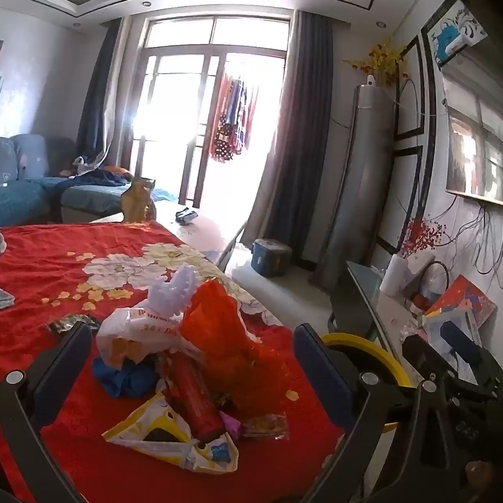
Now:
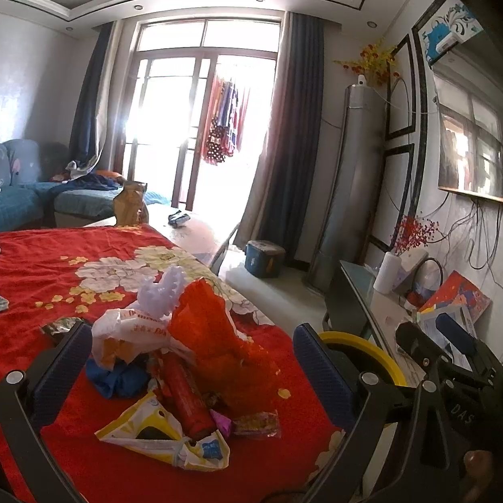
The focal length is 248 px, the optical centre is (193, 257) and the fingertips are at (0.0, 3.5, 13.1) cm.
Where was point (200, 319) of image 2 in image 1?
[212, 319]
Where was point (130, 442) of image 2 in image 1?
[138, 444]
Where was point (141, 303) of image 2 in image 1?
[152, 302]
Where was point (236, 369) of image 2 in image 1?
[247, 370]
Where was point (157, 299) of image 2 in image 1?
[169, 298]
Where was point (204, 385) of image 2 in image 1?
[213, 386]
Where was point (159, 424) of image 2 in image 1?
[167, 426]
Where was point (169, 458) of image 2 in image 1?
[178, 460]
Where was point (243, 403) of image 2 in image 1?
[252, 404]
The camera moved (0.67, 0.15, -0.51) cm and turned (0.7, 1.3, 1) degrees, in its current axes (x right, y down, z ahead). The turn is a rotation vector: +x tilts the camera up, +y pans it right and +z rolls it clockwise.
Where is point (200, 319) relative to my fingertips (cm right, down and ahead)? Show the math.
Same point in image 1: (212, 319)
Lens distortion: small
With the camera's turn undone = (212, 319) rotated by (-0.7, -1.3, -1) degrees = (208, 322)
Parallax in x = 208 - 200 = 8 px, too small to triangulate
Depth ~ 22.7 cm
Right of the camera = (x - centre x) * depth / focal length = (200 - 193) * 22.7 / 248 = 0.6 cm
Down from the camera = (y - centre y) * depth / focal length = (319 - 257) * 22.7 / 248 = 5.7 cm
Offset = (right, down, depth) - fingertips = (0.6, 5.7, 22.7) - (0.0, 3.5, 13.1) = (0.6, 2.2, 9.6) cm
Would closing now pinch that exact spot? no
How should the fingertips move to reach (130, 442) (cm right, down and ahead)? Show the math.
Same point in image 1: (138, 444)
Lens distortion: too large to triangulate
Depth ~ 16.5 cm
Right of the camera ~ -5.4 cm
Down from the camera ~ 16.1 cm
Offset = (right, down, depth) - fingertips = (-5.4, 16.1, 16.5) - (0.0, 3.5, 13.1) = (-5.4, 12.6, 3.4) cm
Would closing now pinch that exact spot? no
